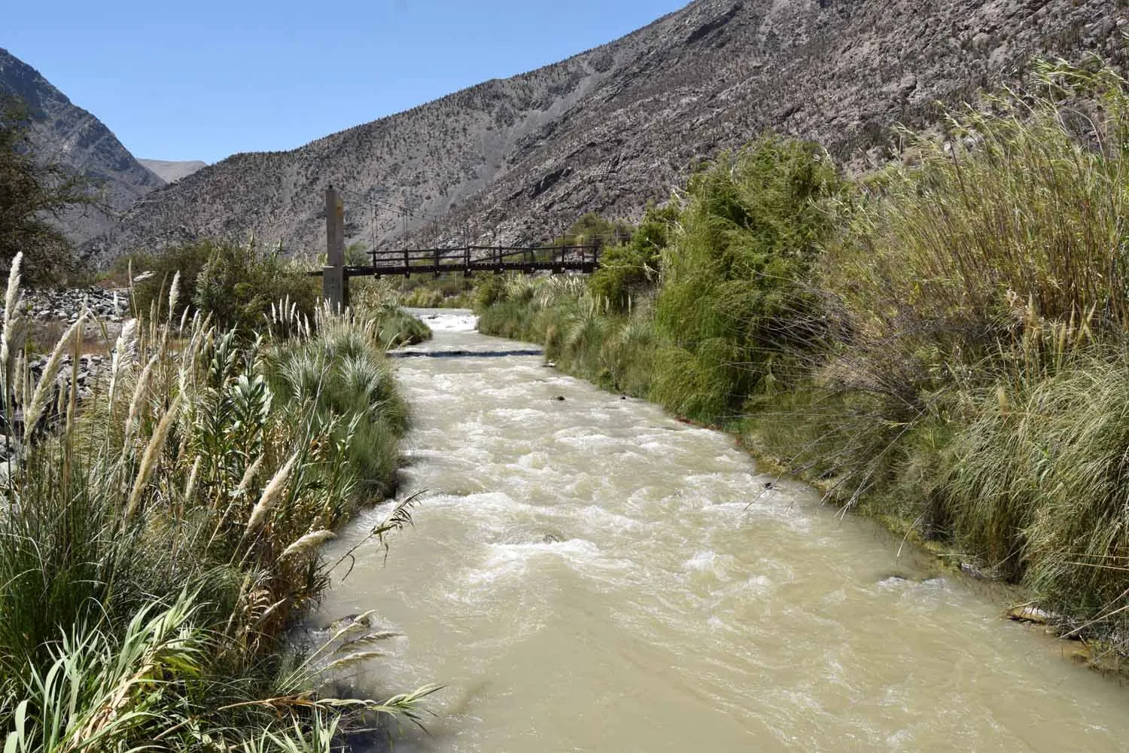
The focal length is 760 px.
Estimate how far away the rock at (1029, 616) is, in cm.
388.3
